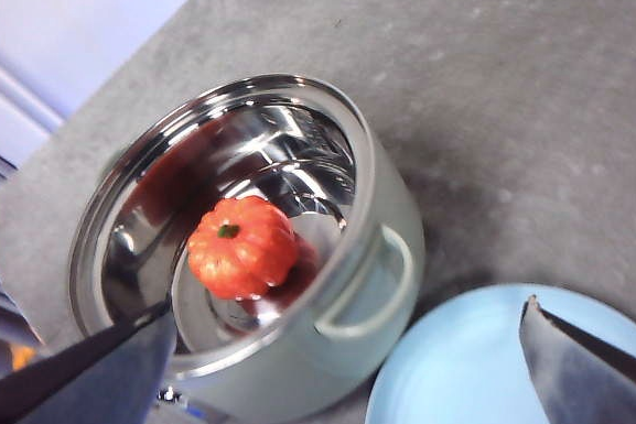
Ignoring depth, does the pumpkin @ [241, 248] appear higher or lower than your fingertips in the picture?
Higher.

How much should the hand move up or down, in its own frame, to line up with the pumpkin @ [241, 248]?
Down 2.9 in.

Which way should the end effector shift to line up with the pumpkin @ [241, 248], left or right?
left

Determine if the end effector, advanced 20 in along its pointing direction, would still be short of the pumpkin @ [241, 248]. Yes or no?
No.

